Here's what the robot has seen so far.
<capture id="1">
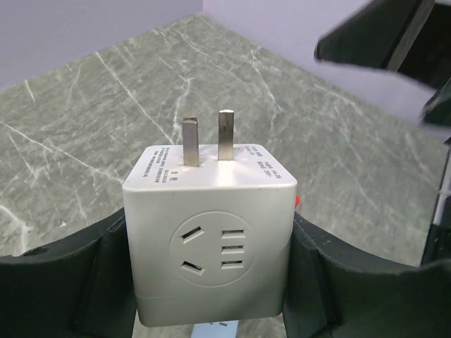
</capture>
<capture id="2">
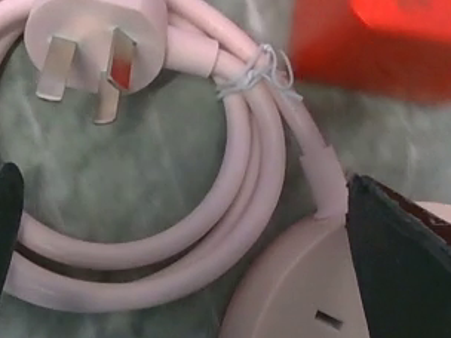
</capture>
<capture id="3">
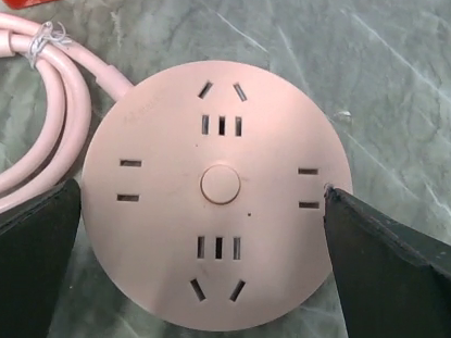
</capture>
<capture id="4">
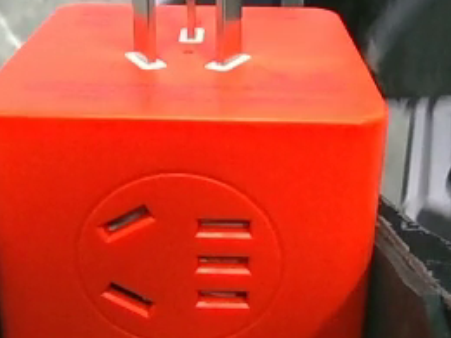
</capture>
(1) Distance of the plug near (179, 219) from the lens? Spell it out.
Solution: ten centimetres
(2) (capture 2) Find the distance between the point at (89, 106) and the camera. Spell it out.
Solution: seventeen centimetres
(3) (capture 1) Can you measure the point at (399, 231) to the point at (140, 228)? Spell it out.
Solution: forty-five centimetres
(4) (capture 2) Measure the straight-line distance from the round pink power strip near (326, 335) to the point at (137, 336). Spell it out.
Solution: five centimetres
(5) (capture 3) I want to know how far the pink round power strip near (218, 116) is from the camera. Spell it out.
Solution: seventeen centimetres
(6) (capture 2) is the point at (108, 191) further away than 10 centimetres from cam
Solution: yes
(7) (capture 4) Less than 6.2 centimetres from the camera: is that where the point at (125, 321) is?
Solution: yes
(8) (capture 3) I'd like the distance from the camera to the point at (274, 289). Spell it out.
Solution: sixteen centimetres
